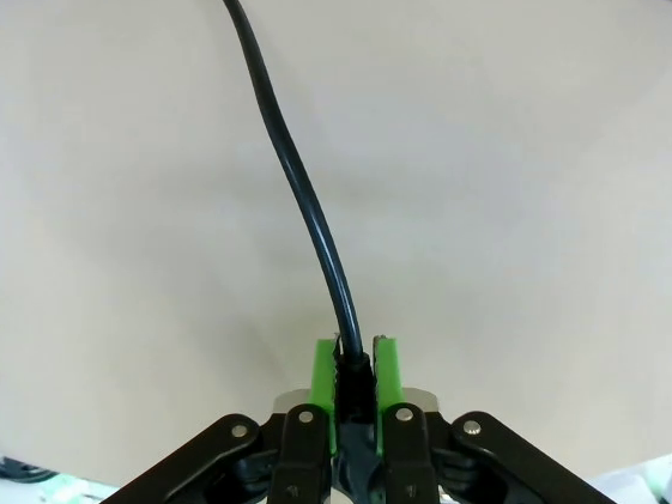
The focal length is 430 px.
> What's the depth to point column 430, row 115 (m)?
Around 0.238 metres.
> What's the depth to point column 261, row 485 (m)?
Around 0.097 metres.
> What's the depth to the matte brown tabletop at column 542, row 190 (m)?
Around 0.248 metres.
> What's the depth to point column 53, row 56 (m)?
Around 0.220 metres.
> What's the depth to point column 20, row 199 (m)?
Around 0.233 metres.
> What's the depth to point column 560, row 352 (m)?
Around 0.264 metres.
